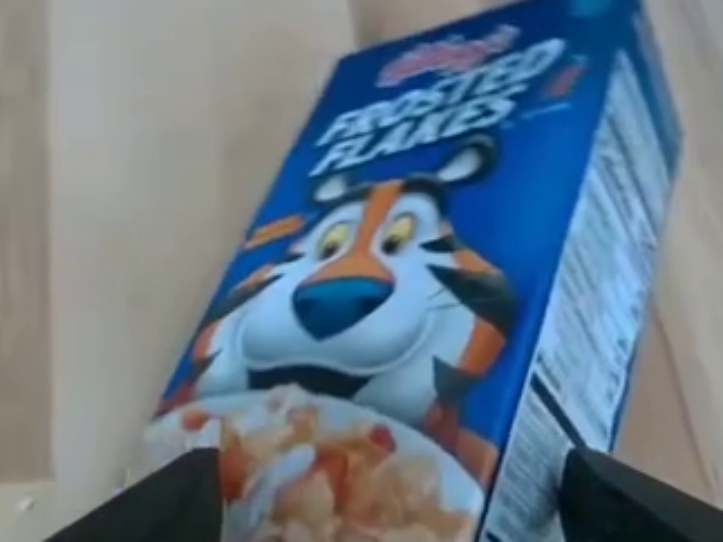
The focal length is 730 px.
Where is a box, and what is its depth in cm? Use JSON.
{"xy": [404, 368], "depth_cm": 10.7}
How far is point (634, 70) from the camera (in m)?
0.128
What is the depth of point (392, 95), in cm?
15.1
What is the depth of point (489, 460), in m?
0.094
